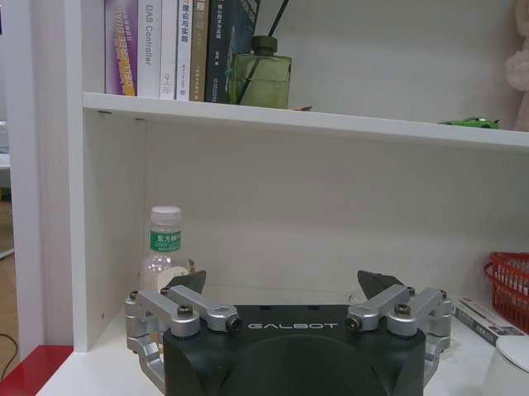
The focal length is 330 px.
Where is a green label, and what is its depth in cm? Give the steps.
Location: (164, 242)
Edges: (150, 241), (180, 241)
Size in the image = 180 − 150 = 30 px
Physical size ≈ 3.9 cm
Depth = focal length × physical size / size in the image = 330 × 3.9 / 30 = 42.9 cm
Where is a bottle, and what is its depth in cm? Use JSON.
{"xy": [261, 72], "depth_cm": 49.8}
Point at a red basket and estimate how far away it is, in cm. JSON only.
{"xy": [507, 268], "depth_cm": 61.7}
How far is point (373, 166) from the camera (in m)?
0.654
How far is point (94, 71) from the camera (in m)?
0.409
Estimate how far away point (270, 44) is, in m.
0.494
